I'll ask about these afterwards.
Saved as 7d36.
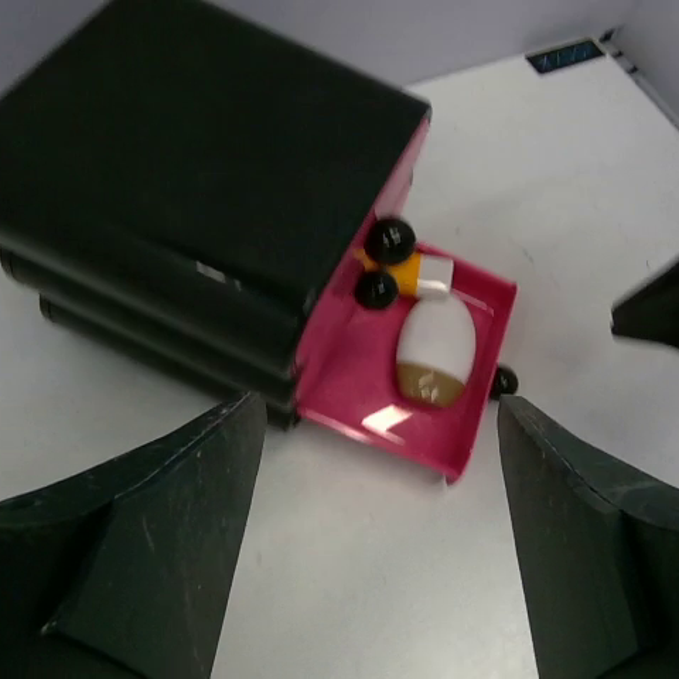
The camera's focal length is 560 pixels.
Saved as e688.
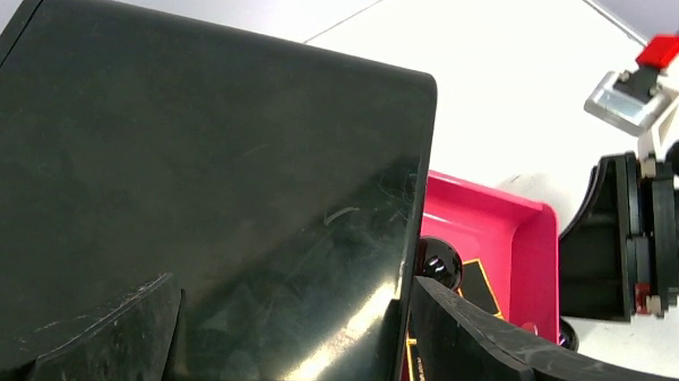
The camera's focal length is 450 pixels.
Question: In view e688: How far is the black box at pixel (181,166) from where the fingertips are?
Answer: 67 millimeters

